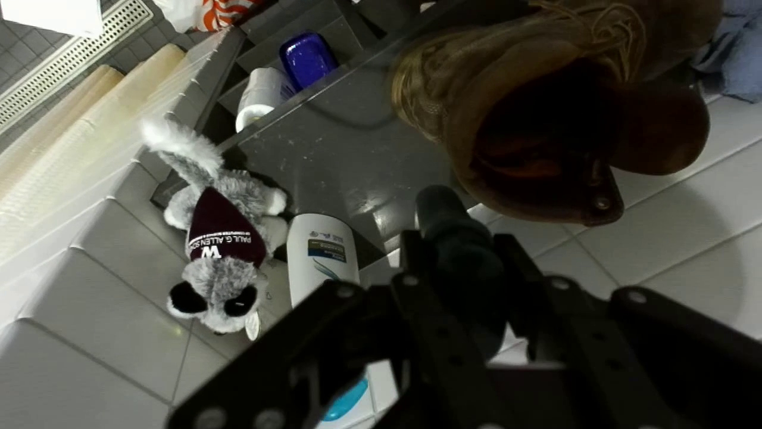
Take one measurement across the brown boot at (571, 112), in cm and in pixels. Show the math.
Physical size ≈ 22.4 cm
Edge pixels: (397, 112), (706, 112)
Size in the image = 706 - 397 = 309 px
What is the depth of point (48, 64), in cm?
111.6
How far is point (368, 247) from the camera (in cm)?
50.6
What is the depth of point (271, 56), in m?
0.900
